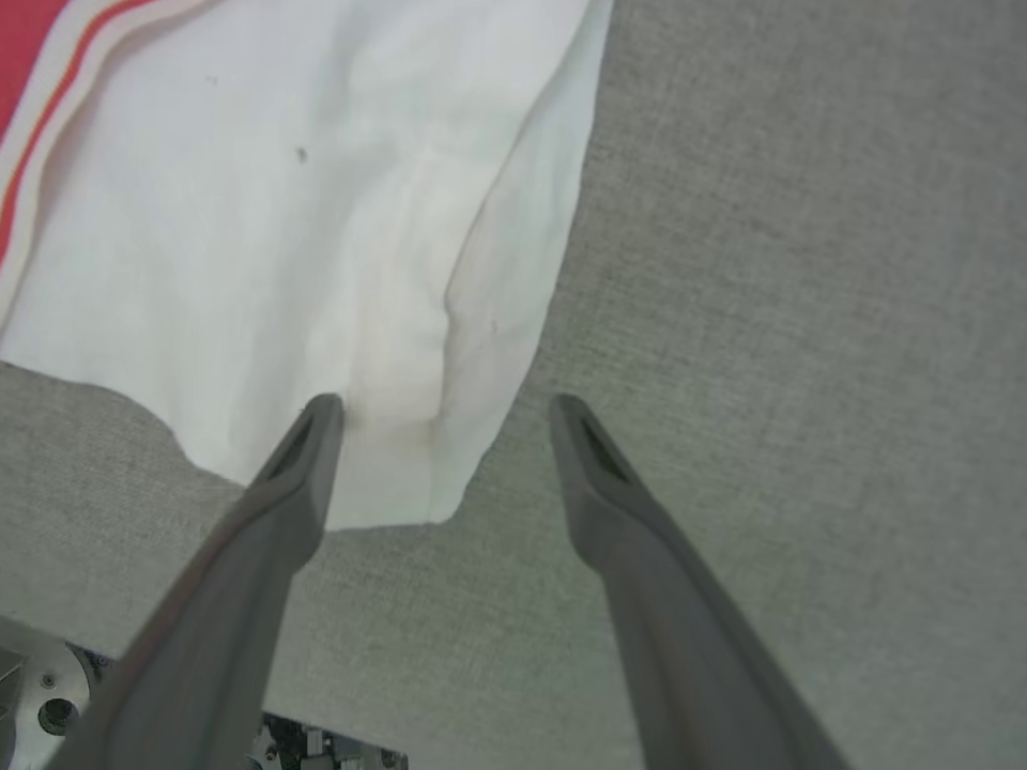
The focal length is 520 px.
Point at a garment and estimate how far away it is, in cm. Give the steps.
Pixel: (258, 228)
Edges: (33, 63), (548, 299)
Span in the image = √((548 - 33)² + (299 - 63)²) = 566 px
True span ≈ 11.8 cm
Depth = focal length × true span / span in the image = 520 × 11.8 / 566 = 10.8 cm
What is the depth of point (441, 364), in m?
0.12
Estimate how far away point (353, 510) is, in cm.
12.8
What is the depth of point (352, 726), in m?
0.14
